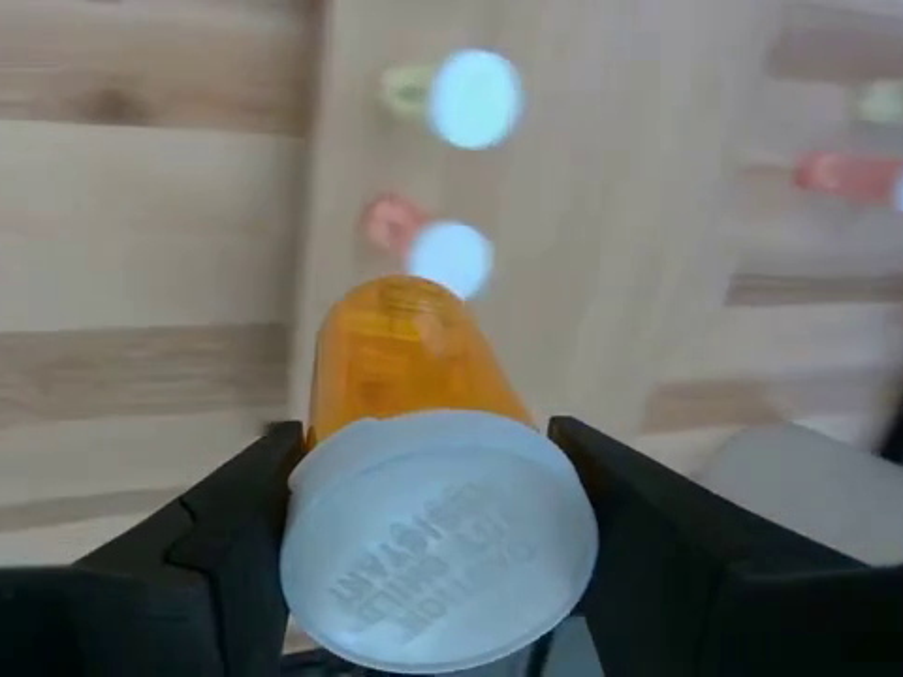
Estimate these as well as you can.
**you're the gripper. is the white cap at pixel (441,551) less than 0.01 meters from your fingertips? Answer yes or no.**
No.

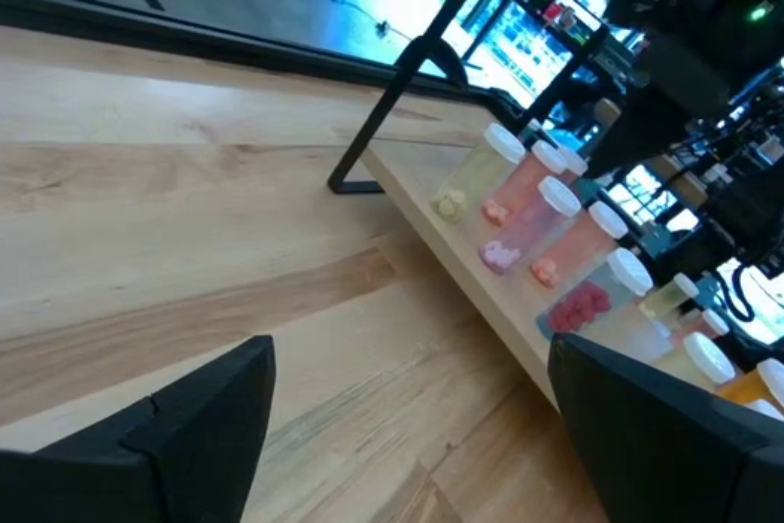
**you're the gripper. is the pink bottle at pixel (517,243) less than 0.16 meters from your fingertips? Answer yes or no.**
No.

